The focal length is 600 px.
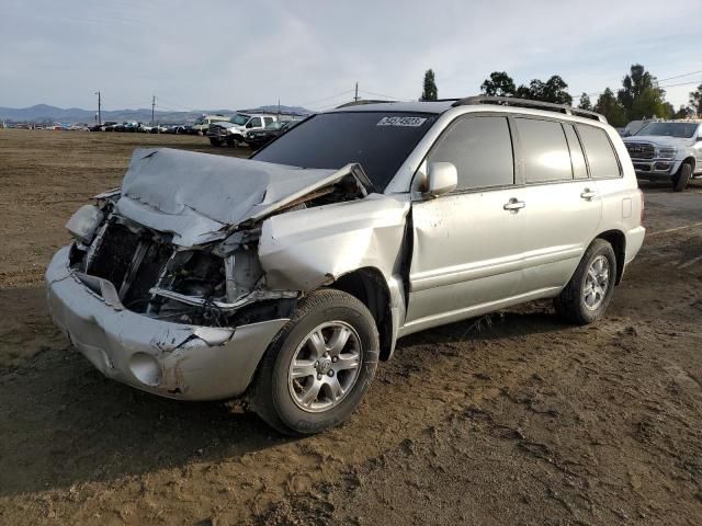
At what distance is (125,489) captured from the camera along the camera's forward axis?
8.80ft

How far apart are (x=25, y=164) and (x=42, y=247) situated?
10.3m

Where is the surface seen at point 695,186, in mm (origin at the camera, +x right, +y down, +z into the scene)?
(10718, -2369, 18500)

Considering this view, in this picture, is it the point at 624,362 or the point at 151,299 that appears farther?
the point at 624,362

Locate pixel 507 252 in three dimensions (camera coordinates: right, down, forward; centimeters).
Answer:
(109, -7, 417)

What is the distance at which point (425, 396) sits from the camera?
372cm

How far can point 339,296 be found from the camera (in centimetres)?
313

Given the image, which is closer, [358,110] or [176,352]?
[176,352]

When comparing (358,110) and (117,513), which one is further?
(358,110)

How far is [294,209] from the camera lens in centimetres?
315

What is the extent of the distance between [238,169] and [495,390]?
6.96ft

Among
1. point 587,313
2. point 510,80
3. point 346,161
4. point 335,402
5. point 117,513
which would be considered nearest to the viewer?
point 117,513

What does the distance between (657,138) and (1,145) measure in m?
23.7

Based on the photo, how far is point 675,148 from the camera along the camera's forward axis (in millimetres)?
15773

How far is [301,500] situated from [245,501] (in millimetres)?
248

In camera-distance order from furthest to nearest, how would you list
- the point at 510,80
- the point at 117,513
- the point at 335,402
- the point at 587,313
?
1. the point at 510,80
2. the point at 587,313
3. the point at 335,402
4. the point at 117,513

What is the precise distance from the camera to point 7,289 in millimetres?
5176

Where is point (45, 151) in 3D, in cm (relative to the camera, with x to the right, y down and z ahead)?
(-1073, -391, 2092)

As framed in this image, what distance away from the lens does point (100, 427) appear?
315 cm

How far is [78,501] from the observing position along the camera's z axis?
2.59 m

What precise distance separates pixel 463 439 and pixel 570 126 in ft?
9.76

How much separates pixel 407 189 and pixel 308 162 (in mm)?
857

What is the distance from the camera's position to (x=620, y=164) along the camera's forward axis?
5375 millimetres
